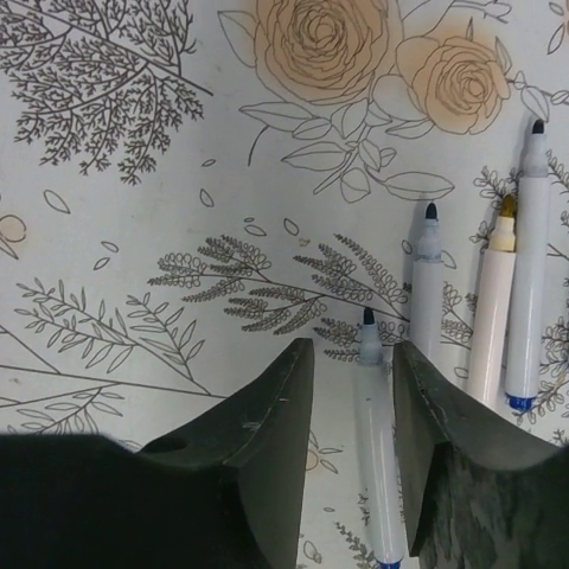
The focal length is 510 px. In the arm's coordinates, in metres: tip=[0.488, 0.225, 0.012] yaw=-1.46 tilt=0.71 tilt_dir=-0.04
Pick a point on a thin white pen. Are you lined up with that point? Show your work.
Thin white pen: at (373, 400)
Where the gripper would land, going straight down: (350, 345)
Gap right in the picture ≈ 0.008 m
Gap up in the picture ≈ -0.018 m
Picture right, in the arm's axes = (cos(yaw), sin(yaw)) = (cos(-1.46), sin(-1.46)) = (0.111, -0.994)
Picture up, in the arm's axes = (-sin(yaw), cos(yaw)) = (0.994, 0.111)
Move = gap right · picture right + gap up · picture up = 0.008 · (0.111, -0.994) + (-0.018) · (0.994, 0.111) = (-0.017, -0.010) m
Target = tip + move = (0.488, 0.225) + (-0.017, -0.010) = (0.471, 0.215) m
Length of the move = √((-0.017)² + (-0.010)²) = 0.01972 m
Lined up (within 0.02 m)? 0.01972 < 0.02, so yes
